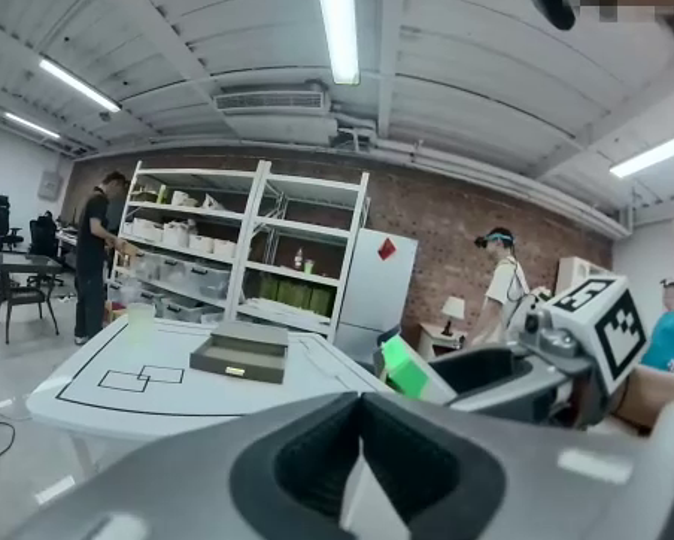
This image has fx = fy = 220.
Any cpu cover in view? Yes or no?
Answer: no
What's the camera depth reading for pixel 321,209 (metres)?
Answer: 2.62
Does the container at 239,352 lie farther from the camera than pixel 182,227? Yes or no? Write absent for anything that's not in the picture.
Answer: no
